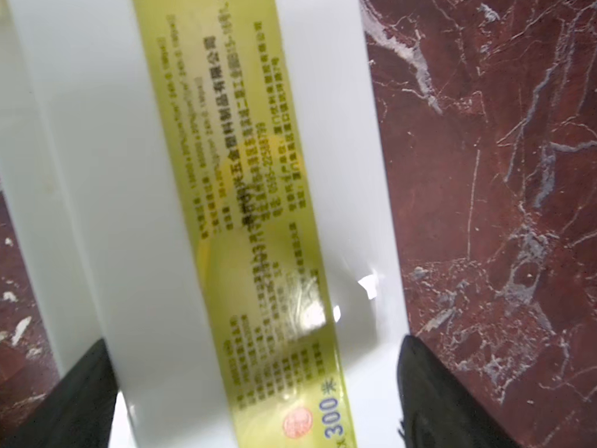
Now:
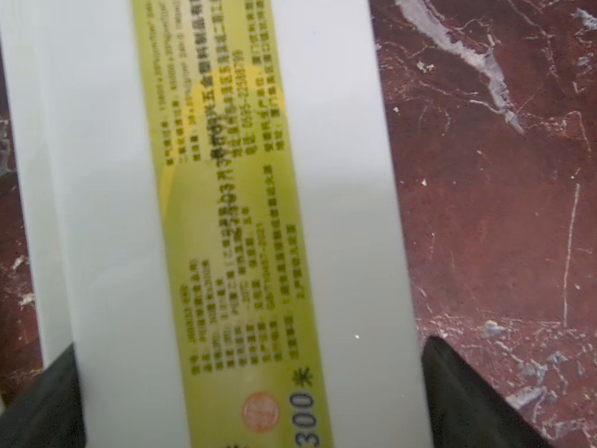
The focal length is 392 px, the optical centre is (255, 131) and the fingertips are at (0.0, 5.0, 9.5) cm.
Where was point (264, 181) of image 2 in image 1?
[290, 237]
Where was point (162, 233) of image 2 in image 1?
[202, 298]
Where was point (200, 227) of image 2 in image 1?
[237, 287]
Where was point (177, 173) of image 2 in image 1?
[212, 243]
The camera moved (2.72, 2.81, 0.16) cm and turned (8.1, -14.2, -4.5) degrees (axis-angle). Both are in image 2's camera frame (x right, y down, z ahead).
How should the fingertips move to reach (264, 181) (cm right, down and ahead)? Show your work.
Match in image 1: (290, 237)
Lens distortion: small
Corrected for the turn = (290, 237) rotated by (-8.1, 14.2, 4.5) degrees = (385, 314)
Disparity in y = 314 − 181 = 133 px
Pixels from centre = 314 − 131 = 183 px
Depth = (focal length × move down − pixels from centre × move ahead) / disparity = (392 × 2.81 − 183 × 0.16) / 133 = (1101.52 − 29.28) / 133 = 1072.24 / 133 = 8.1 cm
Right of the camera = (x − centre x) × depth / focal length = (264 − 255) × 8.1 / 392 = 0.2 cm
Down from the camera = (y − centre y) × depth / focal length = (181 − 131) × 8.1 / 392 = 1.0 cm
From the fingertips = (right, down, depth) − fingertips = (0.2, 1.0, 8.1) − (0.0, 5.0, 9.5) = (0.2, -4.0, -1.4) cm
Is that point where the fingertips would close? no
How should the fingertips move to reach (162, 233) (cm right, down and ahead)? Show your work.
Match in image 1: (202, 298)
Lens distortion: small
Corrected for the turn = (202, 298) rotated by (-8.1, 14.2, 4.5) degrees = (283, 366)
Disparity in y = 366 − 233 = 133 px
Pixels from centre = 366 − 131 = 235 px
Depth = (focal length × move down − pixels from centre × move ahead) / disparity = (392 × 2.81 − 235 × 0.16) / 133 = (1101.52 − 37.6) / 133 = 1063.92 / 133 = 8.0 cm
Right of the camera ≈ -1.9 cm
Down from the camera ≈ 1.9 cm
From the fingertips = (right, down, depth) − fingertips = (-1.9, 1.9, 8.0) − (0.0, 5.0, 9.5) = (-1.9, -3.1, -1.5) cm
Is that point where the fingertips would close? no
